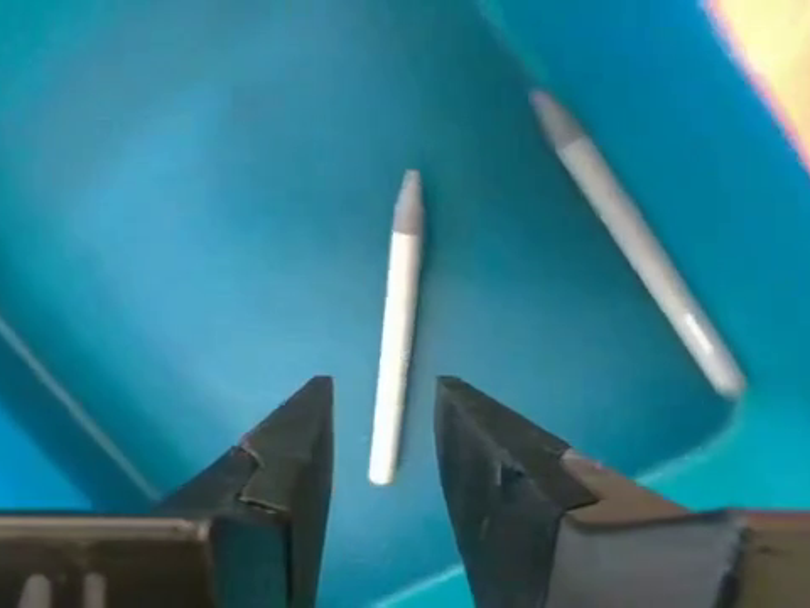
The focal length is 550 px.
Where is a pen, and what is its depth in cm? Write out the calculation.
Location: (581, 157)
Edges: (536, 91), (739, 394)
Apparent size = sqrt((739 - 536)^2 + (394 - 91)^2) = 365 px
True size: about 9.3 cm
Depth = focal length * true size / apparent size = 550 * 9.3 / 365 = 14.0 cm
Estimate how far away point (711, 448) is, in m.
0.146
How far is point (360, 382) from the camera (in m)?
0.159
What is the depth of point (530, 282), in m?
0.142
